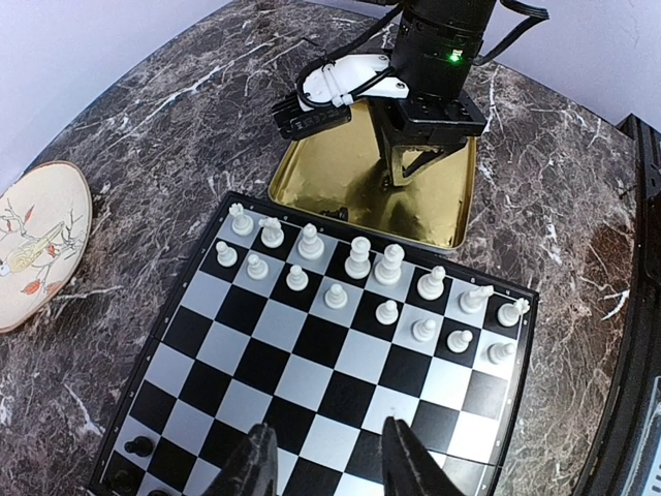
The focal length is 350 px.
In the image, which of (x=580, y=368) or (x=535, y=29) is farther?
(x=535, y=29)

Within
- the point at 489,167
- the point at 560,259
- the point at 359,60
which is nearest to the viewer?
the point at 359,60

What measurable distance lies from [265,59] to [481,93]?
284 millimetres

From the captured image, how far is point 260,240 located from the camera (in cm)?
28.0

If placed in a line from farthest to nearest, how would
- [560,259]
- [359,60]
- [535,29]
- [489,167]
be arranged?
[535,29]
[489,167]
[560,259]
[359,60]

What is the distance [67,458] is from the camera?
0.692 ft

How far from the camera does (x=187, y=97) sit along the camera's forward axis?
15.47 inches

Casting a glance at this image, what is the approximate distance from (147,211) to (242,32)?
331 mm

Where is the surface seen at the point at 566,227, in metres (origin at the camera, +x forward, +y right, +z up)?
(0.297, 0.245, 0.022)

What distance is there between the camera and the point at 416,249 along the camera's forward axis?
0.892ft

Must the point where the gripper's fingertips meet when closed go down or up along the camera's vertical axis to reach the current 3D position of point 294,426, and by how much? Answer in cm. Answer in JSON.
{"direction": "down", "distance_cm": 6.3}

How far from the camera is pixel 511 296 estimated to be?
251 millimetres

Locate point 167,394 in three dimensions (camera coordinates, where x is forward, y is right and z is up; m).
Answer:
(0.226, -0.111, -0.105)

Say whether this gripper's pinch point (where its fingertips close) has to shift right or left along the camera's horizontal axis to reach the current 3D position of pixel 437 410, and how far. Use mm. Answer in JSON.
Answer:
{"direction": "right", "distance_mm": 77}

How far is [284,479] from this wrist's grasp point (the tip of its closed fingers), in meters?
0.147

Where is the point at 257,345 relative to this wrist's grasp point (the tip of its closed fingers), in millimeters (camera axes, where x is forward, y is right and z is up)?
(150, -48, -14)

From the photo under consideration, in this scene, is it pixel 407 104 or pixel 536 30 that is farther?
pixel 536 30

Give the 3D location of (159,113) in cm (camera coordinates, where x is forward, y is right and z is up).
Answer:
(38.3, -19.9, 16.7)

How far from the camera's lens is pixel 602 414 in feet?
0.702

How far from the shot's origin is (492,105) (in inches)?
14.78

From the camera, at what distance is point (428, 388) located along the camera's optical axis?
0.736ft

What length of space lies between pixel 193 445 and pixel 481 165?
0.357 metres

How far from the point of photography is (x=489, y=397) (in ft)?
0.715

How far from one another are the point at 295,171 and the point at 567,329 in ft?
0.945

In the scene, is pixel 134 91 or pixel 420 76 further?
pixel 134 91

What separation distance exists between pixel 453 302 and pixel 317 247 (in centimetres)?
11.1

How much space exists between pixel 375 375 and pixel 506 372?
9.9 cm
